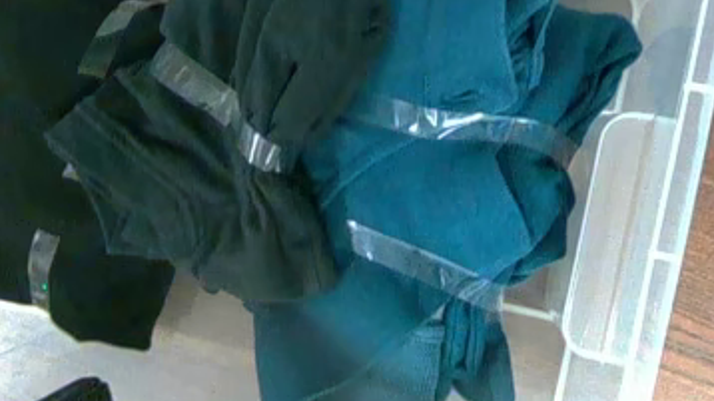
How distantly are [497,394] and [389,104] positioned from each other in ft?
0.449

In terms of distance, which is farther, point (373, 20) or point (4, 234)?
point (4, 234)

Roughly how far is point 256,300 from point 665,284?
0.172 meters

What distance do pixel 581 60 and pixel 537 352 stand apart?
0.506ft

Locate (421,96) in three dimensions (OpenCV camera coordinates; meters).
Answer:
(0.027, -0.042, 0.260)

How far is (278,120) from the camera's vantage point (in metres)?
0.273

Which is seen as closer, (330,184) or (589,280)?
(589,280)

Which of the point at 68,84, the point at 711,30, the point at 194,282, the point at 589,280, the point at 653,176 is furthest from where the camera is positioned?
the point at 194,282

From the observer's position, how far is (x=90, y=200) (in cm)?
32.8

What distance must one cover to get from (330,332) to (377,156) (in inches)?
3.08

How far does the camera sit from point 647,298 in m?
0.198

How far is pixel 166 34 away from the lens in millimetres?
303

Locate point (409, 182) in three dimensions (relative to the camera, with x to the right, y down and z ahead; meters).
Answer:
(0.023, -0.008, 0.270)

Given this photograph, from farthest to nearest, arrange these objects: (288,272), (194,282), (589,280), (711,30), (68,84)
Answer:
(194,282) > (68,84) > (288,272) > (589,280) > (711,30)

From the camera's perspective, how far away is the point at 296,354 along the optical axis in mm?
283

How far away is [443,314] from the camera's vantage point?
0.909 feet

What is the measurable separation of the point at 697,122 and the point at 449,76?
96mm

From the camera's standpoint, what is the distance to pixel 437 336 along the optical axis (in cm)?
27.5

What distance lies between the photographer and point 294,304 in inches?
11.41

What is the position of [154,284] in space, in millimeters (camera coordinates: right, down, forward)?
(-107, 44, 360)

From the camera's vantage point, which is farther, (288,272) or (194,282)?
(194,282)

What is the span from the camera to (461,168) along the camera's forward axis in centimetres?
26.0
